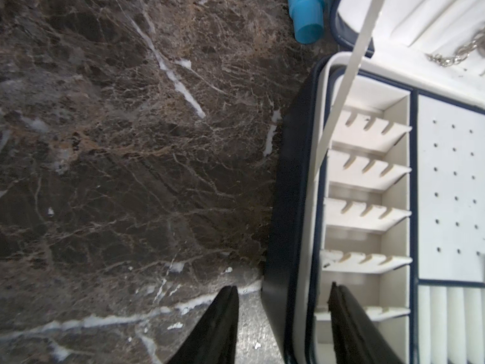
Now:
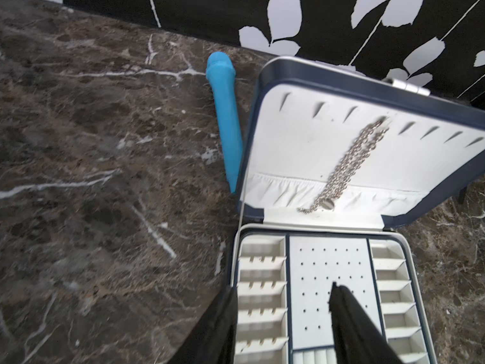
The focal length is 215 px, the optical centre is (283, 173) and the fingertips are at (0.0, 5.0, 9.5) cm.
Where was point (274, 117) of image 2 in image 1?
out of view
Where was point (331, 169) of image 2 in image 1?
out of view
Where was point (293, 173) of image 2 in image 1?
out of view
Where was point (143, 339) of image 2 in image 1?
[155, 225]
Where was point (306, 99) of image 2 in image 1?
out of view
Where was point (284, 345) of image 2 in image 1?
[399, 269]
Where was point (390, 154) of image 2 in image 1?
out of view
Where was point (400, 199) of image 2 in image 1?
out of view
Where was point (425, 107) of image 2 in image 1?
out of view
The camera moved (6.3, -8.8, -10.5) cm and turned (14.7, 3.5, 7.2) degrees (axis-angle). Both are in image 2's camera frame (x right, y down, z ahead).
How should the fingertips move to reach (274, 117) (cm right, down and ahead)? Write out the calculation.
Match in image 1: out of view, so can't triangulate
Depth ≈ 16.8 cm
Right of the camera ≈ -0.7 cm
Down from the camera ≈ -4.0 cm
Offset = (right, down, depth) − fingertips = (-0.7, -4.0, 16.8) − (0.0, 5.0, 9.5) = (-0.7, -9.0, 7.3) cm
Between the fingers? no
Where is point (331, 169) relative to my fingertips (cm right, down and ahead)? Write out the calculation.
Match in image 1: out of view, so can't triangulate
Depth ≈ 22.2 cm
Right of the camera = (x − centre x) × depth / focal length = (331 − 283) × 22.2 / 215 = 5.0 cm
Down from the camera = (y − centre y) × depth / focal length = (169 − 173) × 22.2 / 215 = -0.4 cm
Offset = (right, down, depth) − fingertips = (5.0, -0.4, 22.2) − (0.0, 5.0, 9.5) = (5.0, -5.4, 12.7) cm
Between the fingers? no
